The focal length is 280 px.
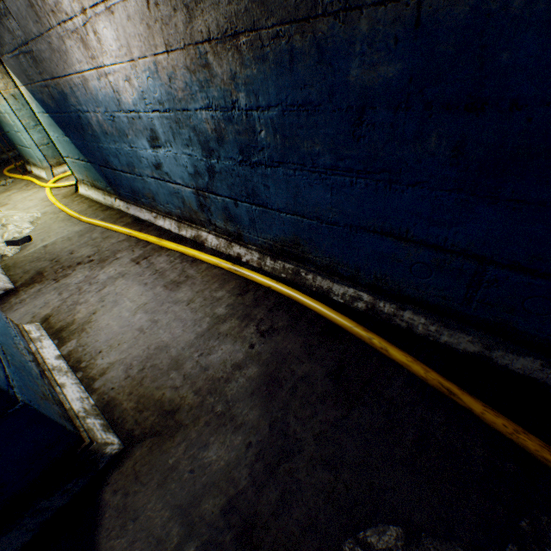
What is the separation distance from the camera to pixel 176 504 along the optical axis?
129 cm

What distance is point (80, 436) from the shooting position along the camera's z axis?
1397mm

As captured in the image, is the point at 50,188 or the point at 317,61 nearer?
the point at 317,61

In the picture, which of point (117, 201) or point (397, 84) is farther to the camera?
point (117, 201)

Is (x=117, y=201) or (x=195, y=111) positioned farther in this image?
(x=117, y=201)

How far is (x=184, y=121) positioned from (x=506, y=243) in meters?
2.17

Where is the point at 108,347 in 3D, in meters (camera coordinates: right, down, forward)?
(-1.27, 0.55, 2.10)

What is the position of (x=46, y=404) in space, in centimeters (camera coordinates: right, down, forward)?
(-112, 63, 135)

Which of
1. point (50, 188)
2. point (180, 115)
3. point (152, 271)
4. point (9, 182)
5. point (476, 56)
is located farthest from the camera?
point (9, 182)

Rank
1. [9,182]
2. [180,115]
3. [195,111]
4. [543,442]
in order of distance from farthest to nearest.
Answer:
[9,182]
[180,115]
[195,111]
[543,442]

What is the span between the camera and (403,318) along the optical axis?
1771 millimetres

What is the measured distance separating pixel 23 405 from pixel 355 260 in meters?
1.82

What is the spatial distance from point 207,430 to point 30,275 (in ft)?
9.68

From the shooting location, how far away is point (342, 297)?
2.02 meters

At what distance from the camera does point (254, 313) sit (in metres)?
2.12

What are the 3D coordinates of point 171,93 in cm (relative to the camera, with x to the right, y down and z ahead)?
(-75, -132, 199)

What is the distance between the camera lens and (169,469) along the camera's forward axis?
4.62 feet

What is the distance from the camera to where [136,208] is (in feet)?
12.3

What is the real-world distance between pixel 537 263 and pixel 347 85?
3.70 ft

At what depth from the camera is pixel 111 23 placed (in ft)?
6.44

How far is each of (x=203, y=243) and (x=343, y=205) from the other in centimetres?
175

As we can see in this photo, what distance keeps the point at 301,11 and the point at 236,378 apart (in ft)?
6.21

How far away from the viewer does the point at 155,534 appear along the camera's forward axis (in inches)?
48.2
